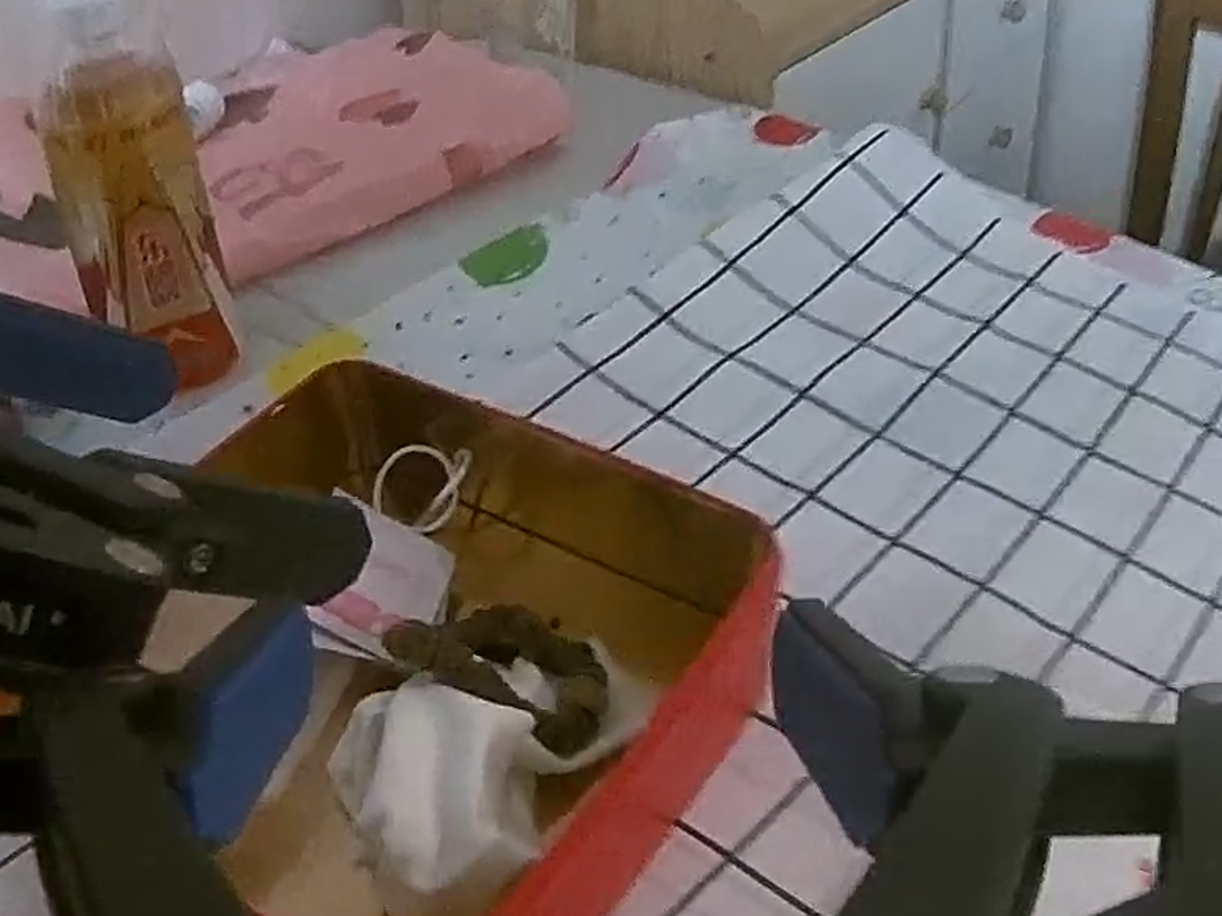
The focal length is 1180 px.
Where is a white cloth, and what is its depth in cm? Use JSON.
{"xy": [435, 771], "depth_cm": 29.1}
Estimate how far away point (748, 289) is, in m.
0.55
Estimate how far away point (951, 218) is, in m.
0.58
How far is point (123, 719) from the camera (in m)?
0.09
